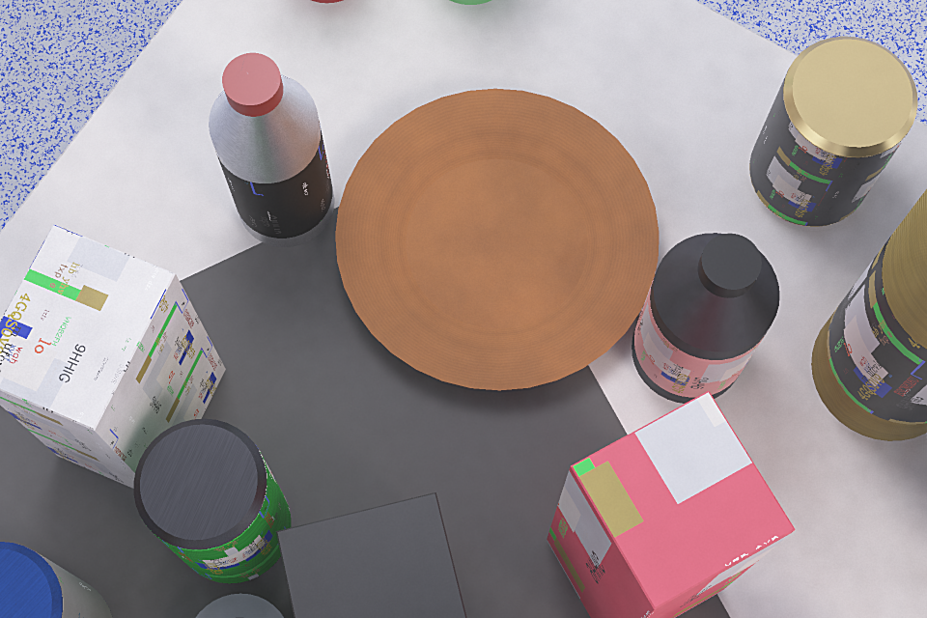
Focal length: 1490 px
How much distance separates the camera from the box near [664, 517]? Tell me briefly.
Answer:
Roughly 657 mm.
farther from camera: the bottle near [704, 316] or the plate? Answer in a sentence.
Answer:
The plate is deeper.
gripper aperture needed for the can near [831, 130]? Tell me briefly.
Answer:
Approximately 73 mm.
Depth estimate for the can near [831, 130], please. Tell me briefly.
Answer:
About 808 mm.
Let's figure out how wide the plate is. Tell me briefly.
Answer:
Just about 192 mm.
